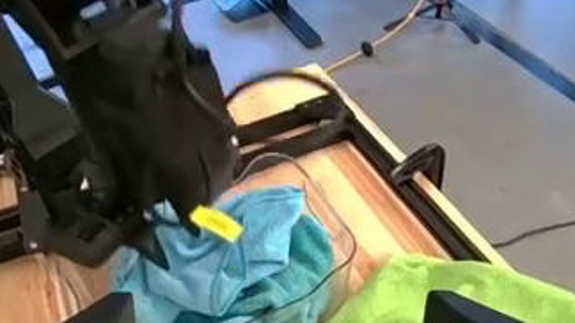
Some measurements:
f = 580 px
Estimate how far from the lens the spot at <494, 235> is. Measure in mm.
1770
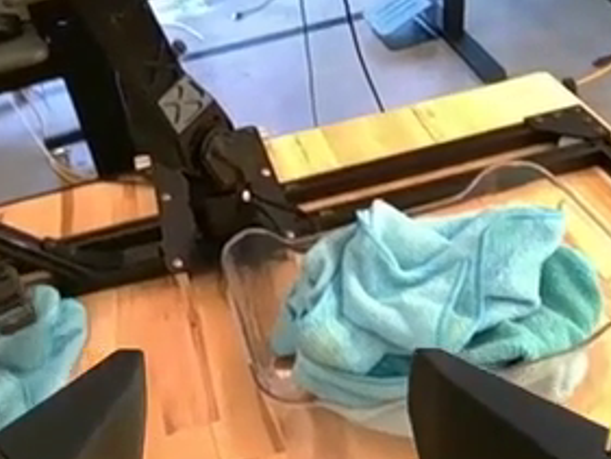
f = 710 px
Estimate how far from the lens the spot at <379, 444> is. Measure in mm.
502
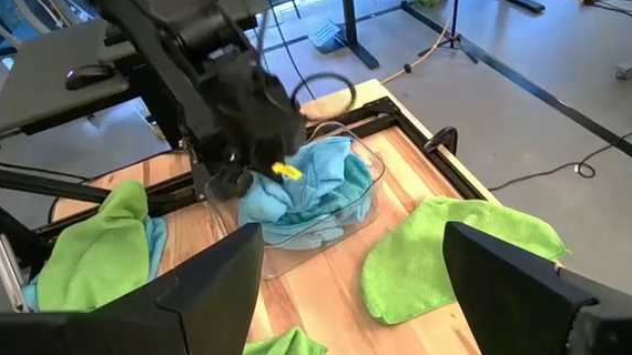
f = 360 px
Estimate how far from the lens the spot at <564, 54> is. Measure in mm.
2293
